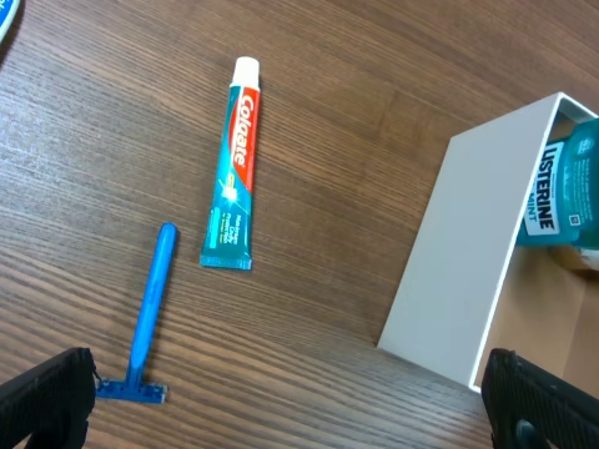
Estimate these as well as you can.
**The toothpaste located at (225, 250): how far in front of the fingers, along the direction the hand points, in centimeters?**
16.4cm.

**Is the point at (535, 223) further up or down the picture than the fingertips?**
Up.

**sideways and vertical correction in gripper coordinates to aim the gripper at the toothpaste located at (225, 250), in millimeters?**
Left: 43mm / down: 61mm.

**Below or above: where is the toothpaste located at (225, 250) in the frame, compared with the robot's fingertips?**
Above.

